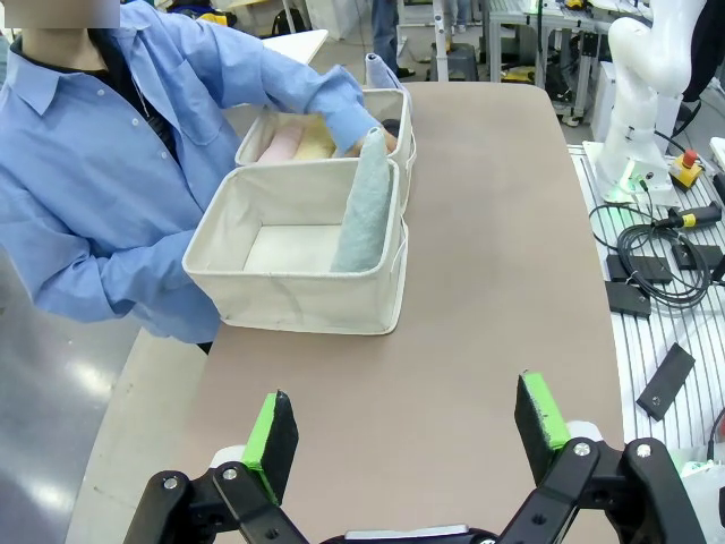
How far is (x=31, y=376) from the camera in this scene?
5.503 feet

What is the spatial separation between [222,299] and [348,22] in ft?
12.815

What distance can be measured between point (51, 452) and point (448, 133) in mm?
2070

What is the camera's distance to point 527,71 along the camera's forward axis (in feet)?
7.371

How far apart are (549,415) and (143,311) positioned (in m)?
0.712

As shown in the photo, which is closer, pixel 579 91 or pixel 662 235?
pixel 662 235

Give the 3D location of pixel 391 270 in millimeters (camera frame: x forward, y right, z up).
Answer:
(527, 39, 9)

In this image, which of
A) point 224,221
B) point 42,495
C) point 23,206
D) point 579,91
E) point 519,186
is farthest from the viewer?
point 579,91

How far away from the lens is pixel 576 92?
2031 millimetres

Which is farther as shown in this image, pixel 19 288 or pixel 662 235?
pixel 19 288

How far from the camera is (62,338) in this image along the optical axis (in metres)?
1.788

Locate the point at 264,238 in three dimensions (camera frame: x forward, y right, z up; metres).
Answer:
(0.713, -0.171, 0.069)

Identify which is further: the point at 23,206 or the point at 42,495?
the point at 42,495

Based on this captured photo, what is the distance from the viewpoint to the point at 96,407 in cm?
151.9

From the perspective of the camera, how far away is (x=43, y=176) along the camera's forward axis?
42.9cm

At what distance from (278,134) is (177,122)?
0.845 feet

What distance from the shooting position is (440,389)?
511 millimetres

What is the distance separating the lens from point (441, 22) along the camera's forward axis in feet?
6.337

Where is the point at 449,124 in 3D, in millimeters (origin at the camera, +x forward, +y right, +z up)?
(857, 196, 341)

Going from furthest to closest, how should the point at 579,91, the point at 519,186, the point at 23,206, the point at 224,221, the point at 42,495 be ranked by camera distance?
1. the point at 579,91
2. the point at 42,495
3. the point at 519,186
4. the point at 224,221
5. the point at 23,206

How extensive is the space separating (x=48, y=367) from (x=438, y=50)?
2749 millimetres

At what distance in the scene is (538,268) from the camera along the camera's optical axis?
0.597 meters

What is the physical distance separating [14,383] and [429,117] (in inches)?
96.71
